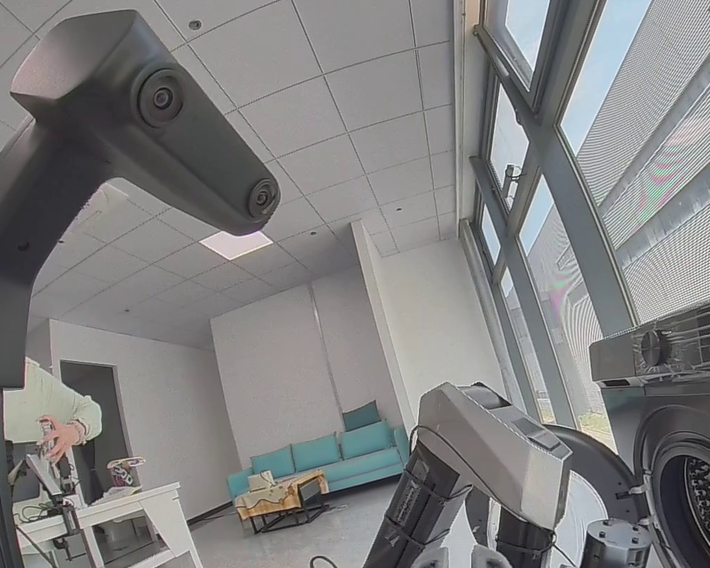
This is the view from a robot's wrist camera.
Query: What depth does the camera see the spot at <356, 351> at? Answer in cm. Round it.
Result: 527 centimeters.
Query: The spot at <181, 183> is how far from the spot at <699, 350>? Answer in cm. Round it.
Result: I get 57 centimeters.
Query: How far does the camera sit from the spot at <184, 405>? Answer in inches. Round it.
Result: The camera is 230 inches from the spot at <184, 405>.
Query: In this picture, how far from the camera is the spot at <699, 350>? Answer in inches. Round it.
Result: The camera is 14 inches from the spot at <699, 350>.
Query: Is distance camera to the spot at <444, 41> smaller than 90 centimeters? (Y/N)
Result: N
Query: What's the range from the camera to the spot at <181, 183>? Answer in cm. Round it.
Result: Approximately 13 centimeters.
